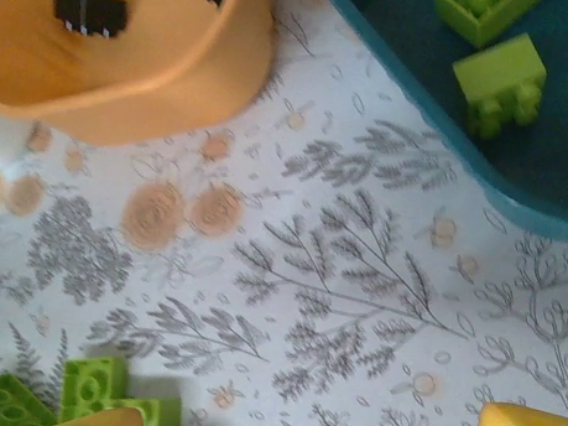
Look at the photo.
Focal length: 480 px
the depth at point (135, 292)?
269 millimeters
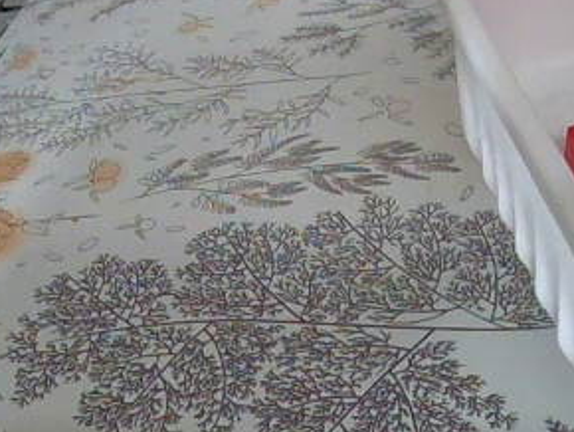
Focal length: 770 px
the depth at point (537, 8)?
255 millimeters
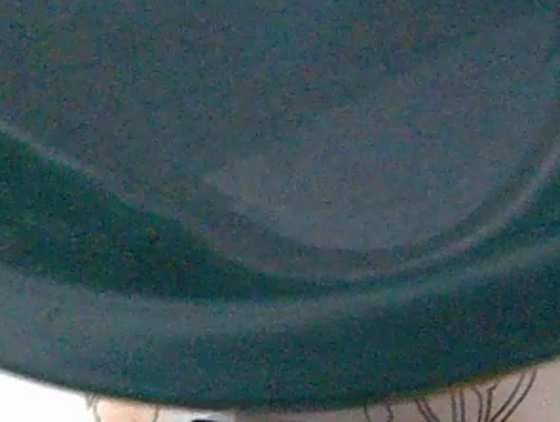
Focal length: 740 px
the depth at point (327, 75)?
111 millimeters
